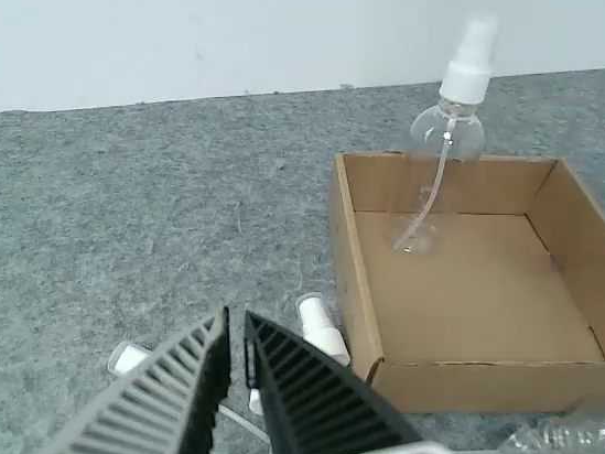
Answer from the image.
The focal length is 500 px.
The range from the camera to the plain white wall located at column 153, row 28 is 42.3 centimeters.
Point column 228, row 143 has a depth from the camera of 42.3 centimeters.
The camera sees point column 362, row 40 at a depth of 48.2 centimeters.
From the look of it, point column 34, row 443 is 23.1 centimeters from the camera.
The real-world distance between point column 32, row 84 and point column 362, row 40 is approximately 30.0 centimeters.
